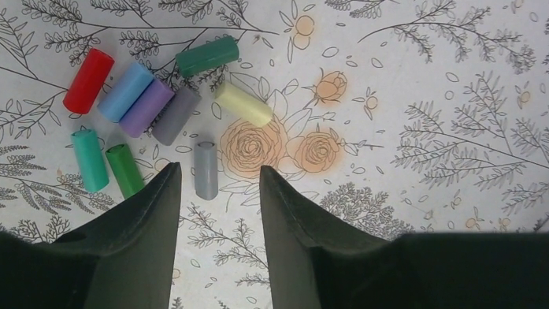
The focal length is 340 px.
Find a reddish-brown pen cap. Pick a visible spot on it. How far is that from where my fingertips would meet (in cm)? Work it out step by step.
Where the fingertips would meet: pixel (222, 172), depth ~ 14.9 cm
Reddish-brown pen cap: pixel (97, 65), depth ~ 15.6 cm
Ahead = object depth - fingertip depth = 15.6 - 14.9 = 0.7 cm
Right of the fingertips ~ -5.8 cm
Down from the fingertips ~ -4.9 cm
Straight-line distance = sqrt(ahead**2 + right**2 + down**2) = sqrt(0.7**2 + (-5.8)**2 + (-4.9)**2) = 7.6 cm
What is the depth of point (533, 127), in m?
0.236
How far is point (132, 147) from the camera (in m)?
0.179
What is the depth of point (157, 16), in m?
0.163
